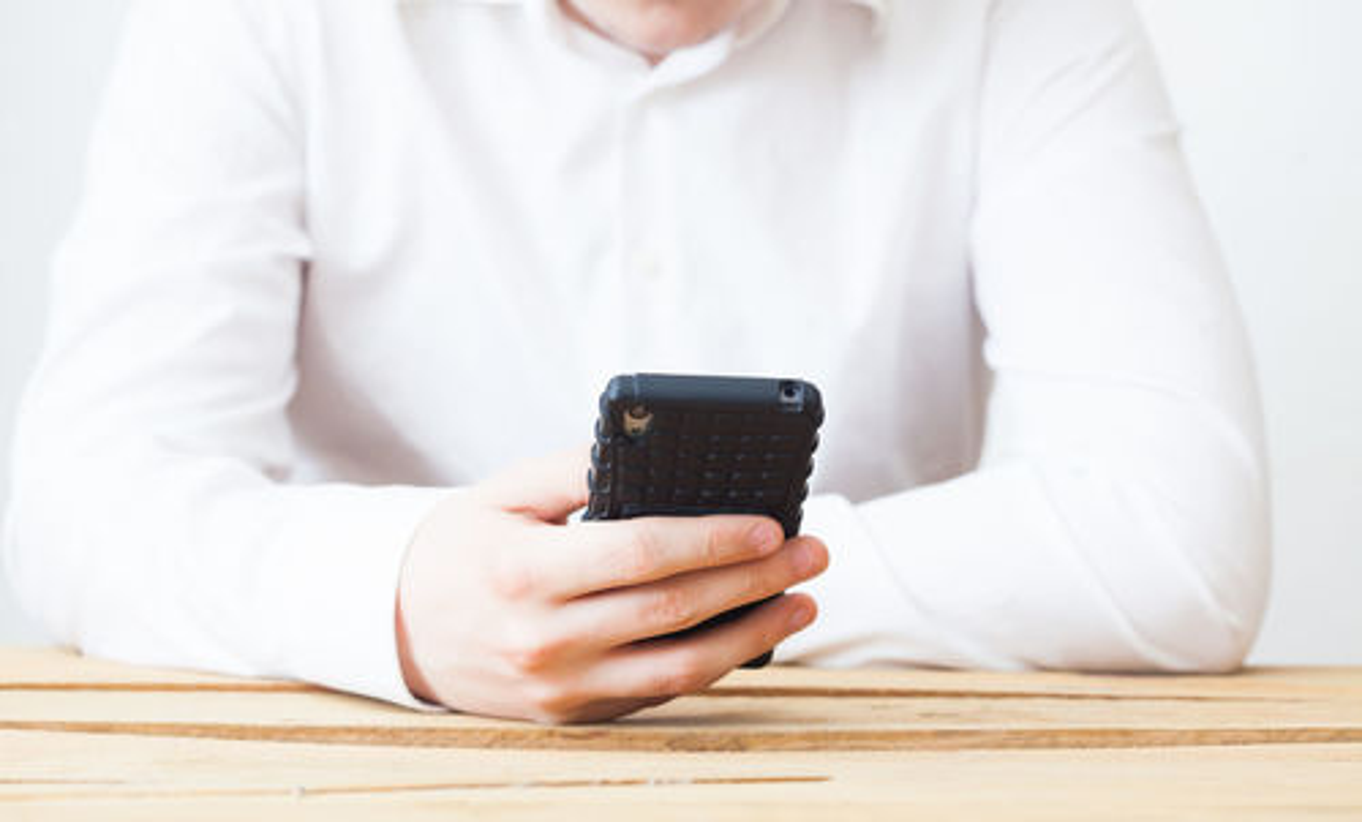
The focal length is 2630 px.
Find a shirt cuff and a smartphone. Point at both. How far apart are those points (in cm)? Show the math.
Shirt cuff: at (355, 589), depth ≈ 90.0 cm
Smartphone: at (704, 450), depth ≈ 76.1 cm
Gap in the image plane ≈ 12.8 cm
Depth gap = 90.0 - 76.1 = 13.9 cm
Straight-line distance = sqrt(gap in the image plane^2 + depth gap^2) = sqrt(12.8^2 + 13.9^2) = 18.9 cm
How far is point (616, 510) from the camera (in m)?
0.788
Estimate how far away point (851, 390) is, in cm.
119.2
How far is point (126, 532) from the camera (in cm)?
99.5
